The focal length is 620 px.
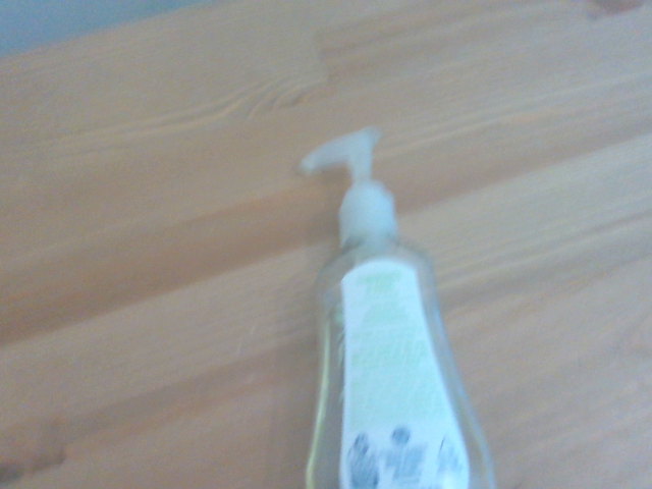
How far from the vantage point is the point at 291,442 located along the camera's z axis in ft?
0.86

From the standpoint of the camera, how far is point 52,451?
262 mm

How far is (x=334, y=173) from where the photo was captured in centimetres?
32.9

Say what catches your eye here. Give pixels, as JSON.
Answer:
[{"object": "sanitizer", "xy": [392, 398]}]

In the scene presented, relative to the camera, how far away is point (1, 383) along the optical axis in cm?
27.8
